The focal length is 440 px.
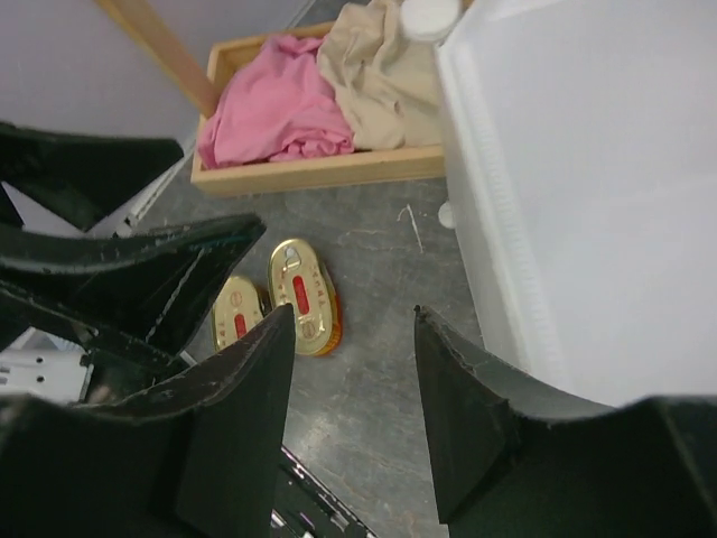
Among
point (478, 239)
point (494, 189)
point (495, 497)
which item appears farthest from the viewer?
point (478, 239)

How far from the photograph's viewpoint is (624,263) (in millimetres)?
202

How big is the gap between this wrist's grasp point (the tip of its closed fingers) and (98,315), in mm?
102

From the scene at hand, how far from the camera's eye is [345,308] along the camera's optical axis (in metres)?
0.553

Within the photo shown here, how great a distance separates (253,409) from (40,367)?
44.1 centimetres

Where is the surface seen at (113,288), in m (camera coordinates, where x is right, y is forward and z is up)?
(-0.096, 0.170, -0.007)

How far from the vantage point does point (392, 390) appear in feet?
1.675

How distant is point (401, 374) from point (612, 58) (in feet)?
1.237

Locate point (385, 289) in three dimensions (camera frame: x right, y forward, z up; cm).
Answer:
(3.4, 54.6, -2.4)

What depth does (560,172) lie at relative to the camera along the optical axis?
22.0cm

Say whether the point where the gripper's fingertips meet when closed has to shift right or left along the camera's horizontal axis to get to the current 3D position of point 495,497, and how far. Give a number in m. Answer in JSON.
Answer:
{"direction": "right", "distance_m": 0.024}

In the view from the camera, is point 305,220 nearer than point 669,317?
No

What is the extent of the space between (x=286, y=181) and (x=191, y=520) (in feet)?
1.829

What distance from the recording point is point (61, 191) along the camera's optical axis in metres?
0.237

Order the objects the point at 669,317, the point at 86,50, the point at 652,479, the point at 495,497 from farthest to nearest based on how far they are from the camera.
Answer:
the point at 86,50, the point at 669,317, the point at 495,497, the point at 652,479

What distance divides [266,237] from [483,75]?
42.2 centimetres

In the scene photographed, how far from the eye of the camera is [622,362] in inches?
7.46

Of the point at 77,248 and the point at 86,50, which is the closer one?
the point at 77,248

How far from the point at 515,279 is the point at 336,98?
0.440 m

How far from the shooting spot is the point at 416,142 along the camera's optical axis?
530 millimetres

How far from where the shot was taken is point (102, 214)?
0.849ft

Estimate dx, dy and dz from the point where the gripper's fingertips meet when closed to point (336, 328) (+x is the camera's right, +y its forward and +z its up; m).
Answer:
(-0.024, 0.374, -0.053)

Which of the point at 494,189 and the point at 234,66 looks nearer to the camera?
the point at 494,189

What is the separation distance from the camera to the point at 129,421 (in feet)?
0.139

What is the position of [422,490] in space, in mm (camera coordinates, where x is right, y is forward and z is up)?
(70, 473, -239)

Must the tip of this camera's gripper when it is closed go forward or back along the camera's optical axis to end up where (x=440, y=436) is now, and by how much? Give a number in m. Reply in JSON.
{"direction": "back", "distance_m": 0.046}

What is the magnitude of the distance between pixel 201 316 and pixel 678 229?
0.751 feet
